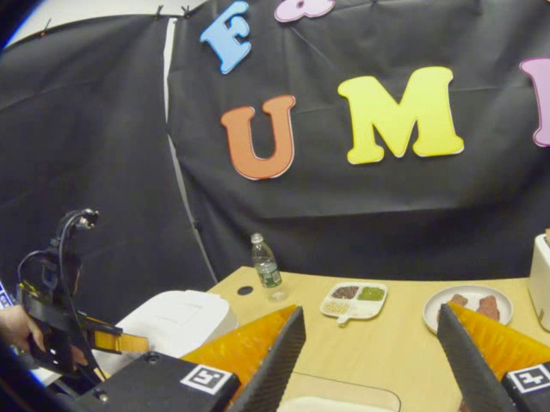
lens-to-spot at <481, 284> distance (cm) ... 52.3
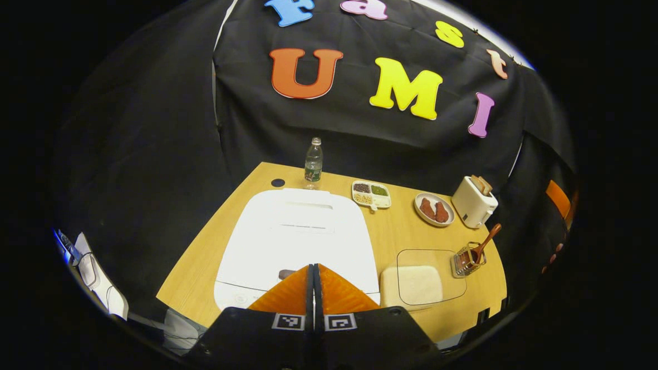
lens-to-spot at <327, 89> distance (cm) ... 65.9
